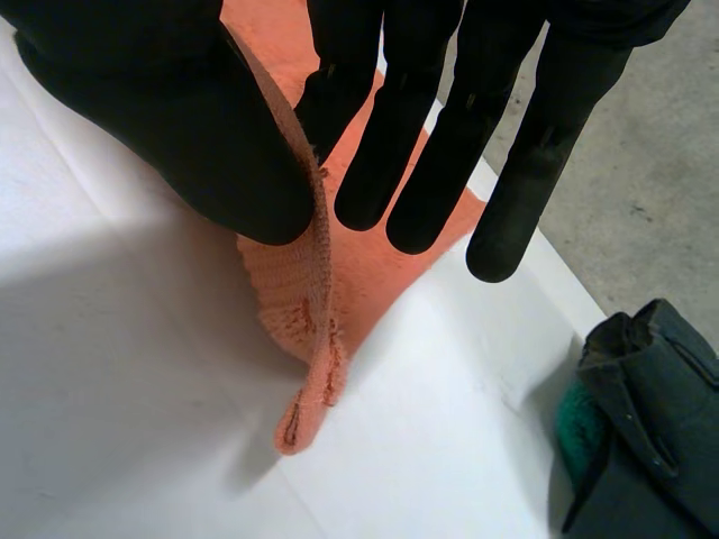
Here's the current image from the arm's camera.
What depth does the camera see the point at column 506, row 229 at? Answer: Approximately 0.115 meters.
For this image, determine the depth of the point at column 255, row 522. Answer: Roughly 0.130 meters.
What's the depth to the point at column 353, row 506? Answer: It's about 0.155 meters away.
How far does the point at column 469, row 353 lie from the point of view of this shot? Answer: Maybe 0.268 meters.
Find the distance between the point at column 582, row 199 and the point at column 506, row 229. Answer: About 0.527 meters.
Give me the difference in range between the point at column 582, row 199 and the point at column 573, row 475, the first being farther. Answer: The point at column 582, row 199 sits 0.311 meters further back.
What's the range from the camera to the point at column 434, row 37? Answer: 0.118 meters from the camera.
